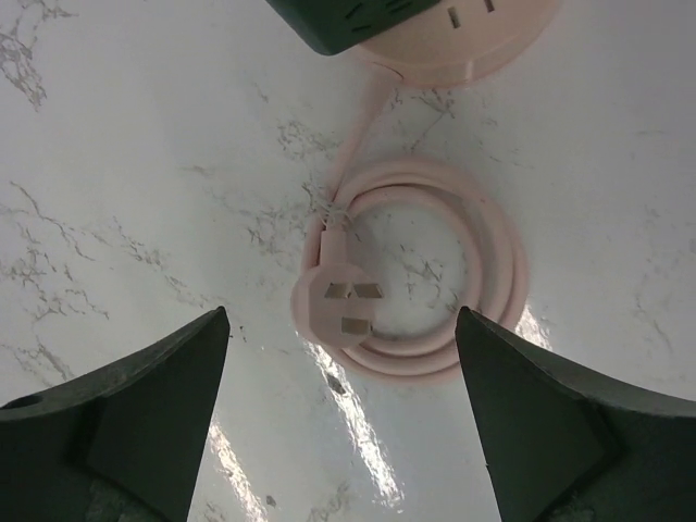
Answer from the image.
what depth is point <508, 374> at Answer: around 103 millimetres
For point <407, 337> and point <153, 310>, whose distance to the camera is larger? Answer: point <153, 310>
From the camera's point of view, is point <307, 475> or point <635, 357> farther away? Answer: point <307, 475>
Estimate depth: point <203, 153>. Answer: around 216 millimetres
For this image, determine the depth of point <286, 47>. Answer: around 199 millimetres
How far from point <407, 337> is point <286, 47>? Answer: around 149 millimetres
